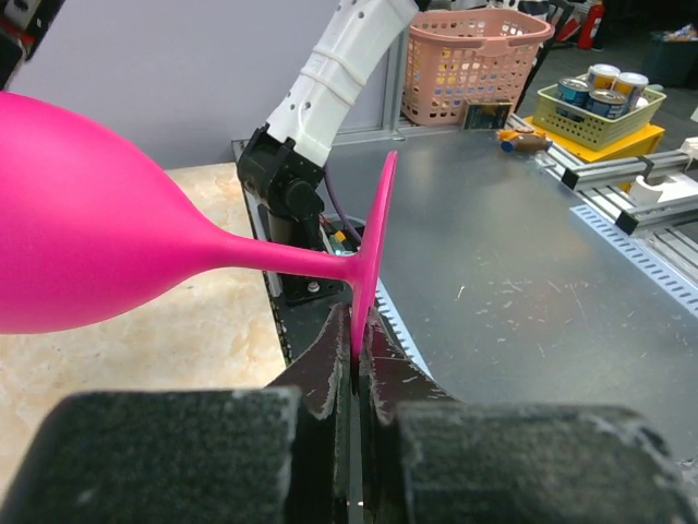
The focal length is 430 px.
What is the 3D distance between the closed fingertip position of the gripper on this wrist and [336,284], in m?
0.348

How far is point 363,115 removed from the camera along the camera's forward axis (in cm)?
79.1

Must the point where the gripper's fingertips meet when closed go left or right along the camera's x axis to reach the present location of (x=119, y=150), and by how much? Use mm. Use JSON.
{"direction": "left", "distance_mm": 69}

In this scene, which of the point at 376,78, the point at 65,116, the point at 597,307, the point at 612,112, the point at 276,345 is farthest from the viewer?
the point at 612,112

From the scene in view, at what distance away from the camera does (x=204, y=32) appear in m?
0.633

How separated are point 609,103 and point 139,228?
1.135 meters

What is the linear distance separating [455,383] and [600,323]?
198 millimetres

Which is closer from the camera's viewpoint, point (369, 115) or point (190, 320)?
point (190, 320)

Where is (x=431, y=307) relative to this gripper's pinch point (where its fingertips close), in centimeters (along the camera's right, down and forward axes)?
(8.7, 3.1, 33.7)

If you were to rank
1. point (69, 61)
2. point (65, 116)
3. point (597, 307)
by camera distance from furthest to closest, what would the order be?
point (69, 61) > point (597, 307) > point (65, 116)

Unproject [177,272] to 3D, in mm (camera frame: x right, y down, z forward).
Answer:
(-54, 3, 129)

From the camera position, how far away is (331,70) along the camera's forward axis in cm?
41.6

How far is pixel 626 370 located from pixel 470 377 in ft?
0.540

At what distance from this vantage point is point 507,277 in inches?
20.74

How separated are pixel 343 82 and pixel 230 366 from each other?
0.999ft

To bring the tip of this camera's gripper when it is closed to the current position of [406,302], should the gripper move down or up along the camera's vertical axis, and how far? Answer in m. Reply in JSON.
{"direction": "down", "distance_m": 0.027}

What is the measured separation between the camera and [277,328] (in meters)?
0.464

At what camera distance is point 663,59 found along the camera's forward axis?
325.1 cm

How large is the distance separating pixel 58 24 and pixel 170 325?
1.491 feet

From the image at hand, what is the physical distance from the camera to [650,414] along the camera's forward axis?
397 mm

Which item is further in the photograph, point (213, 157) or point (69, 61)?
point (213, 157)

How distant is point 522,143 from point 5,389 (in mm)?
794

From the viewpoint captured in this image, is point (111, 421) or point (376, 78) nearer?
point (111, 421)

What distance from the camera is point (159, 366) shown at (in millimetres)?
417

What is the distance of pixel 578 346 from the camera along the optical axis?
453 millimetres

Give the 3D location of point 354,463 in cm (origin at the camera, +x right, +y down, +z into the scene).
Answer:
(0.0, 4.1, 8.8)

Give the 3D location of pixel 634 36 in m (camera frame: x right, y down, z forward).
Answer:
(2.748, -2.221, 4.139)
